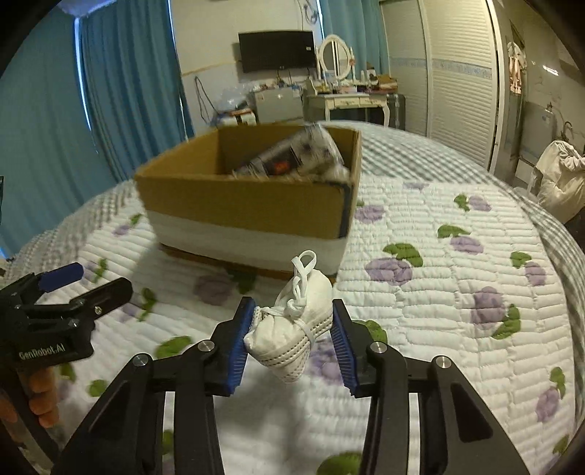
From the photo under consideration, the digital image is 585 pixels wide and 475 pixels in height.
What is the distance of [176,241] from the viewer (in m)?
0.22

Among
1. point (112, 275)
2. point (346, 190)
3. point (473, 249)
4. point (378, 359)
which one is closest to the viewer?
point (378, 359)

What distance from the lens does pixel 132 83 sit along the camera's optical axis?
1240mm

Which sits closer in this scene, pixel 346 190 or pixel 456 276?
pixel 346 190

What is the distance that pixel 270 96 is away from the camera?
1.51 meters

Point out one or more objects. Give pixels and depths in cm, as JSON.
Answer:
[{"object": "small white drawstring fabric pouch", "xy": [293, 325], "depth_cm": 10.0}, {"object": "open brown cardboard box", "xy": [248, 216], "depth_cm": 17.0}]

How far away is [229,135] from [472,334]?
397 millimetres

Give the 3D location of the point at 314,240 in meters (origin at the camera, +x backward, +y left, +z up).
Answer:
(-0.174, -0.018, 0.004)

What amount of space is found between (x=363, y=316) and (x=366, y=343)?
106 mm

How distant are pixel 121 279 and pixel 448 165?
52.6 cm

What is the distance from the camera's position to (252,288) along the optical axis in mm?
211

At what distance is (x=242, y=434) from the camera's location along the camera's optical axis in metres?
0.11

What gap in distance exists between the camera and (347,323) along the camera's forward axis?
0.307ft

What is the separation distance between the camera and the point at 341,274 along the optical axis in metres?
0.22

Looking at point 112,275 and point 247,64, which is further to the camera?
point 247,64

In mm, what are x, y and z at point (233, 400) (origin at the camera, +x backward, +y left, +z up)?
(-133, 43, -114)

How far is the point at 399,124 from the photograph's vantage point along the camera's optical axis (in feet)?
6.63

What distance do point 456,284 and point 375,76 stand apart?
100.06 inches
